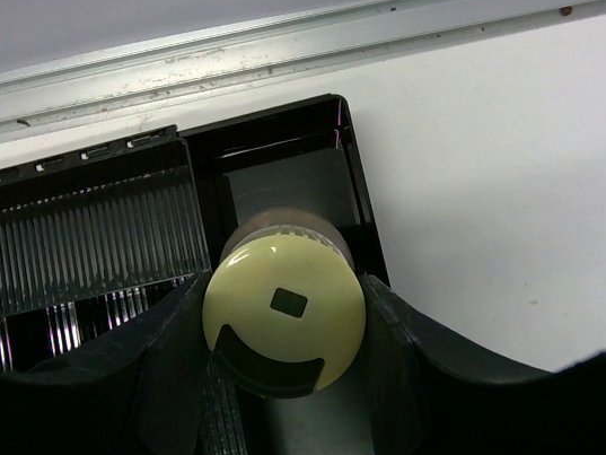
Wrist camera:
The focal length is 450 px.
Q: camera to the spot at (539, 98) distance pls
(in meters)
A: 0.279
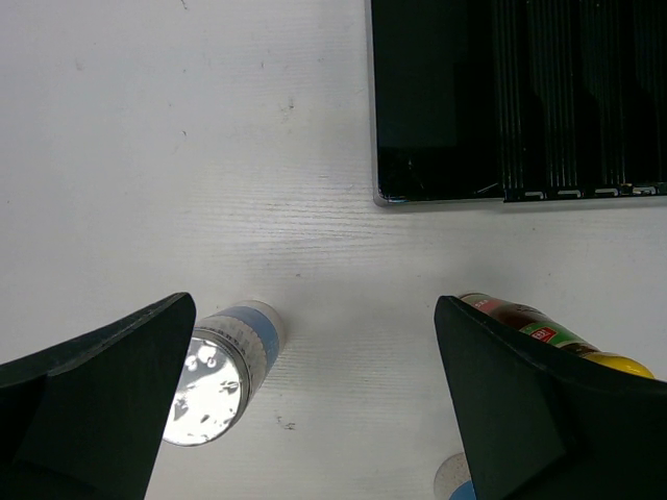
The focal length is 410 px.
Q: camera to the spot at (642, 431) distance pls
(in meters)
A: 0.052
